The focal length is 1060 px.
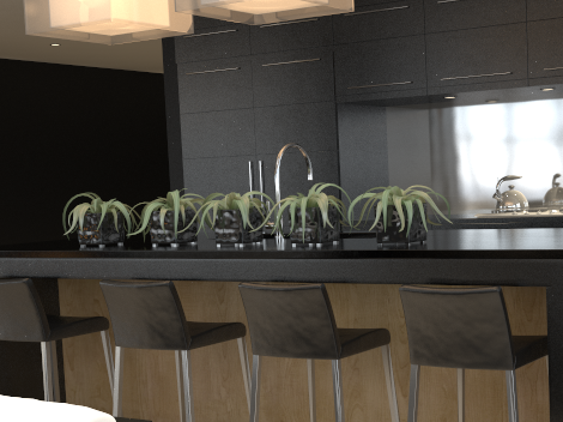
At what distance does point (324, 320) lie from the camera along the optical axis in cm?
372

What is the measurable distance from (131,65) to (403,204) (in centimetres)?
907

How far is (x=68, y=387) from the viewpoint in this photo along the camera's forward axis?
5.44m

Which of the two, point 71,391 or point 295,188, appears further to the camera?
point 295,188

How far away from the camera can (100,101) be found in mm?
12595

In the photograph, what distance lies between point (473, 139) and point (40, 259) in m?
3.84

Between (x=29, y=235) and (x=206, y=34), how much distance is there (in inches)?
179

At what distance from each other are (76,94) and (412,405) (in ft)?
30.8

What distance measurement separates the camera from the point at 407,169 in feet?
25.8

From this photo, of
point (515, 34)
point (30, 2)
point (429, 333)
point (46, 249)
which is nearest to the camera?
point (429, 333)

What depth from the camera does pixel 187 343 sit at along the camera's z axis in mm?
4147

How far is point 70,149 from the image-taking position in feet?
40.0

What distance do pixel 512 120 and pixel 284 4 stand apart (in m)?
3.22

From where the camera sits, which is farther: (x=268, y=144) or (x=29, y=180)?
(x=29, y=180)

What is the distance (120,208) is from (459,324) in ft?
6.33

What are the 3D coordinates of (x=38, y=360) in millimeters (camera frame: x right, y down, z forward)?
(-1193, 741, 5318)

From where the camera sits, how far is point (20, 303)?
181 inches

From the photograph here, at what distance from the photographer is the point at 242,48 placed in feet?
25.8

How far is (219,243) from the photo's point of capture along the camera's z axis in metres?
4.38

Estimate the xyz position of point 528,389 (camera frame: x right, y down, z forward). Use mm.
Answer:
(948, 682, 3965)

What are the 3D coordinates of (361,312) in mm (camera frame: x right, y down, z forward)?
(333, 423, 4393)

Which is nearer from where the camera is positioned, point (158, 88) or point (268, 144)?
point (268, 144)

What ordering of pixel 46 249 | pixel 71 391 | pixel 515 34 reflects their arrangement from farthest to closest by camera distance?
pixel 515 34 > pixel 71 391 > pixel 46 249
